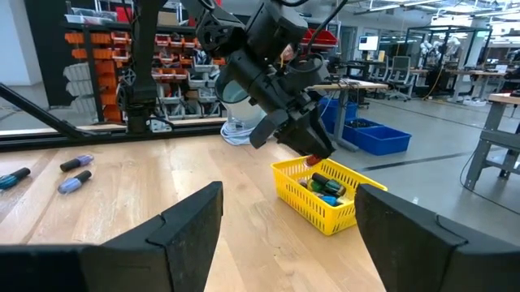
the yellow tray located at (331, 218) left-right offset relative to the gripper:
Right 80 millimetres.
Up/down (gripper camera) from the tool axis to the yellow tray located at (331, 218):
Down.
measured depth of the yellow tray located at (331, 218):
342 millimetres.
